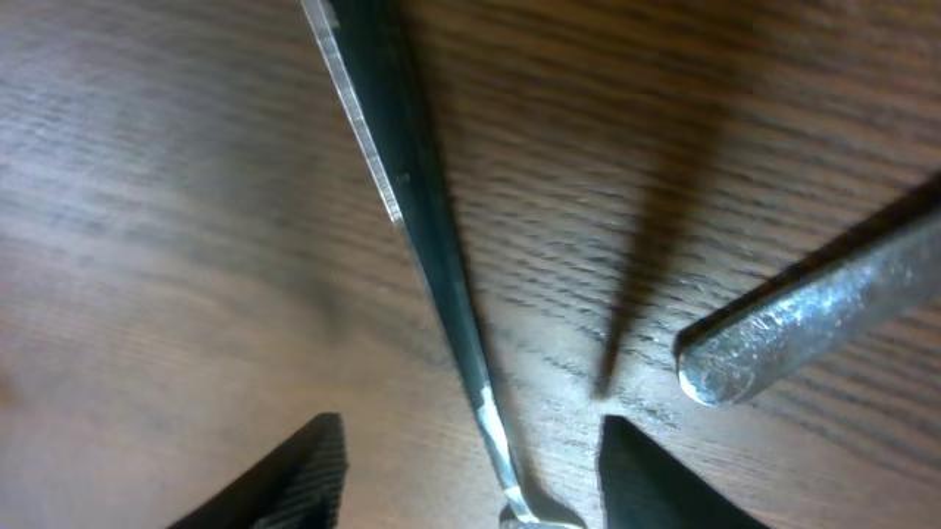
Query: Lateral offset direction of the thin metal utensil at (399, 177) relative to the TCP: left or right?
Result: Left
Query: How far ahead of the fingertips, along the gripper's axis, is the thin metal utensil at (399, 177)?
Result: 9mm
